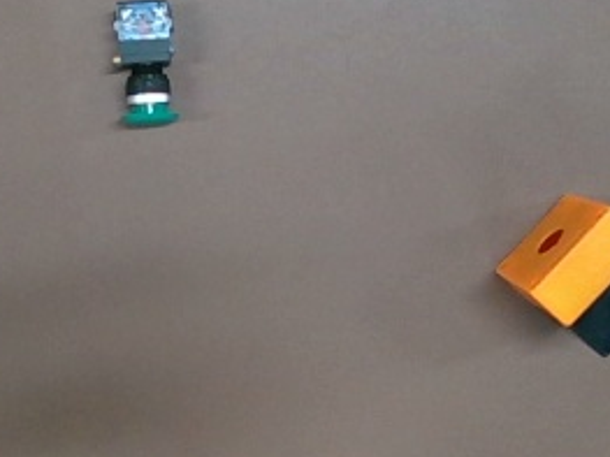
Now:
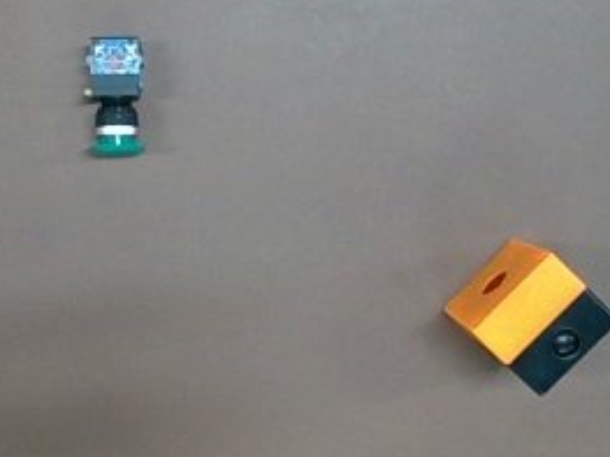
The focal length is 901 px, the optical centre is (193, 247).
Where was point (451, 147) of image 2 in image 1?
[499, 100]
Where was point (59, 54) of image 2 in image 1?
[85, 21]
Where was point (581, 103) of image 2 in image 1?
out of view
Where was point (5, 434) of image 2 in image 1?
[46, 417]
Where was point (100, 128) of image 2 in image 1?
[131, 97]
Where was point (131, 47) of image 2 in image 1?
[159, 10]
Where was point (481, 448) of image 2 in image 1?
[538, 413]
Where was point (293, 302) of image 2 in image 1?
[338, 270]
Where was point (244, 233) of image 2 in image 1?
[285, 199]
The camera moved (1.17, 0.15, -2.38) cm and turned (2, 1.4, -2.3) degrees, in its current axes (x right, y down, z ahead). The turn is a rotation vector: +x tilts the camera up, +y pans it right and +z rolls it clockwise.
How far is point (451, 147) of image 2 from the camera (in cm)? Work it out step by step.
Same point in image 1: (499, 100)
Lens distortion: small
Corrected for the turn = (499, 100) rotated by (-2, -1.4, 2.3) degrees = (478, 145)
Disparity in x = 478 - 451 = 27 px
Pixels from centre = 478 - 193 = 285 px
Depth = (focal length × move right - pixels from centre × move ahead) / disparity = (901 × 1.17 - 285 × (-2.38)) / 27 = (1054.17 - (-678.3)) / 27 = 1732.47 / 27 = 64.2 cm
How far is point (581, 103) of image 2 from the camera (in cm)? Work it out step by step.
Same point in image 1: out of view, so can't triangulate
Depth by eye ≈ 62.4 cm
